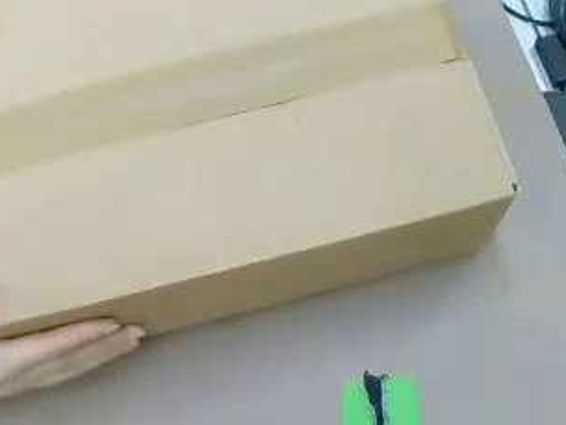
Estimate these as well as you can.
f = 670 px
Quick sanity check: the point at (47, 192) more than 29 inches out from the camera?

nope

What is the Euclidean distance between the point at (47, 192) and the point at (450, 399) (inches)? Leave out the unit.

11.6

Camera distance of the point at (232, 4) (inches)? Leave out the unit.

17.3

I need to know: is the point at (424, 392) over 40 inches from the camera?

nope

